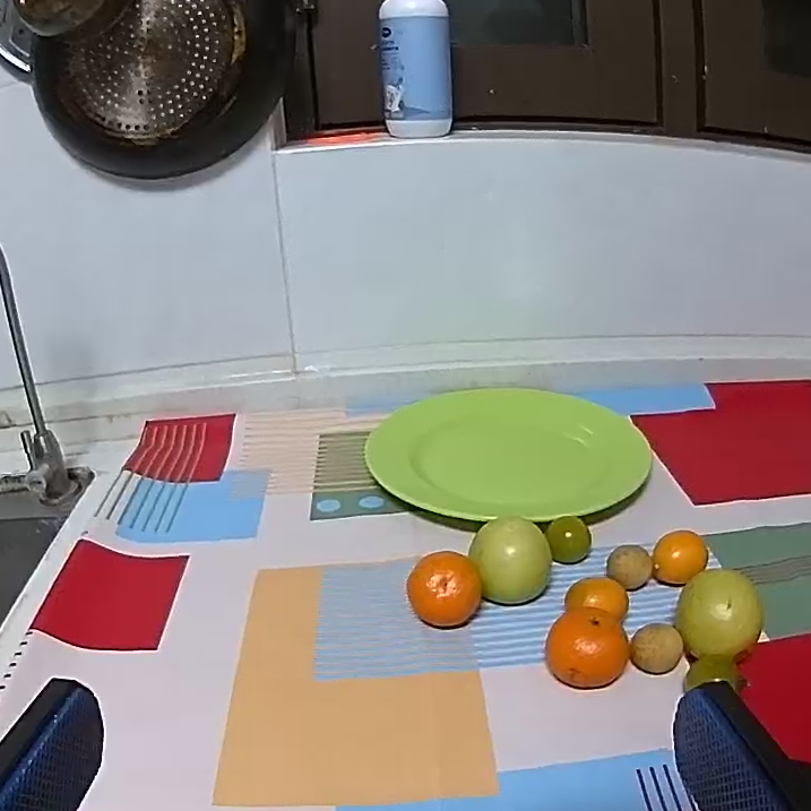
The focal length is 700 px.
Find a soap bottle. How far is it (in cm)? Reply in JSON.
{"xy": [411, 23], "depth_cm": 48.1}
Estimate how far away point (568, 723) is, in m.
0.31
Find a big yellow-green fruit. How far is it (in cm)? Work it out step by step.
Pixel: (511, 554)
Edge pixels: (497, 518), (527, 601)
Apparent size = √((527 − 497)² + (601 − 518)²) = 88 px
Real size ≈ 5.0 cm
Depth = focal length × real size ÷ apparent size = 700 × 5.0 ÷ 88 = 39.8 cm
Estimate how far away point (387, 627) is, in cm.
38.3
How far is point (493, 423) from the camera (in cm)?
58.7
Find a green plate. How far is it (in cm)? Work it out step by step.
Pixel: (481, 451)
Edge pixels: (364, 455), (650, 455)
Apparent size = 650 − 364 = 286 px
Real size ≈ 21.9 cm
Depth = focal length × real size ÷ apparent size = 700 × 21.9 ÷ 286 = 53.6 cm
